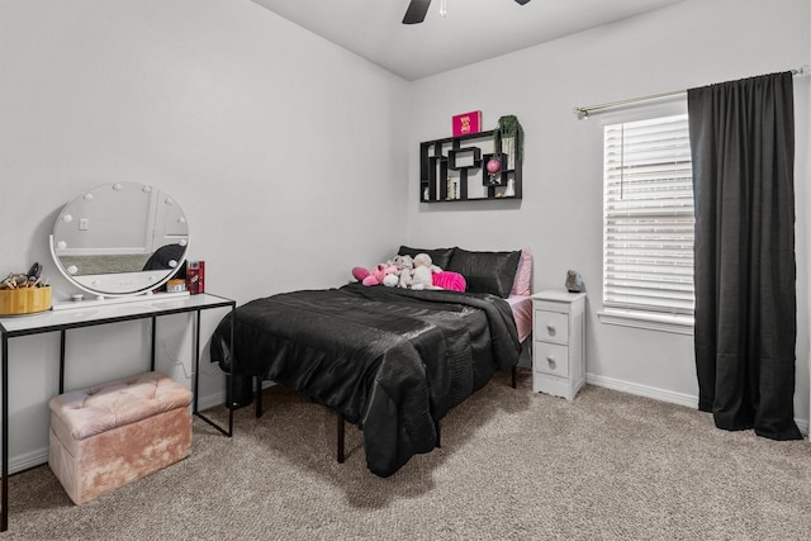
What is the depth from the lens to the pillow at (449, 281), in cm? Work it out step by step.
Edge pixels: (432, 278), (466, 283)
True size across the view ≈ 27.4 cm
Size in pixels = √((466 - 432)² + (283 - 278)²) = 34 px
Focal length ≈ 420 px
Distance from the camera = focal length × true size / size in pixels = 420 × 27.4 / 34 = 338.5 cm
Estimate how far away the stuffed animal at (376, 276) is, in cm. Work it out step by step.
Edge pixels: (351, 273), (400, 273)
True size across the view ≈ 40.2 cm
Size in pixels = 400 - 351 = 49 px
Distance from the camera = focal length × true size / size in pixels = 420 × 40.2 / 49 = 344.6 cm
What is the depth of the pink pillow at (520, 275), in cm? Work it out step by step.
Edge pixels: (529, 248), (517, 296)
True size across the view ≈ 39.3 cm
Size in pixels = √((529 - 517)² + (296 - 248)²) = 49 px
Distance from the camera = focal length × true size / size in pixels = 420 × 39.3 / 49 = 336.9 cm
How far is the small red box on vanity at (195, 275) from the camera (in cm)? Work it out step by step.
Edge pixels: (195, 260), (195, 294)
True size across the view ≈ 20.2 cm
Size in pixels = 294 - 260 = 34 px
Distance from the camera = focal length × true size / size in pixels = 420 × 20.2 / 34 = 249.5 cm
